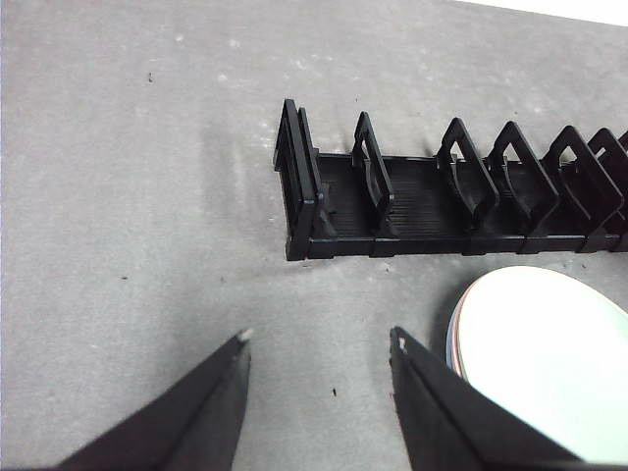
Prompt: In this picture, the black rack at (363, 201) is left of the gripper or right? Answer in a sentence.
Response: The black rack at (363, 201) is positioned to the gripper's right.

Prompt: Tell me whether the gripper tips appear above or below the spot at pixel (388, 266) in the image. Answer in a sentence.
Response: In the image, the gripper tips are below the spot at pixel (388, 266).

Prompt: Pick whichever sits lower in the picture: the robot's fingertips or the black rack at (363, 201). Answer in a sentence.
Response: The robot's fingertips are lower in the picture.

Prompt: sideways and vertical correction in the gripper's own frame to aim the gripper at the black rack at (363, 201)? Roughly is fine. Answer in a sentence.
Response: The alignment correction needed for the black rack at (363, 201) in the gripper frame is 0.04 meters right and 0.05 meters down.

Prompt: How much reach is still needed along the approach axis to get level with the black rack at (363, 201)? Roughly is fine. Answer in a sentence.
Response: Depth-wise, along the approach, the black rack at (363, 201) lies in front of the fingers by 0.31 meters.

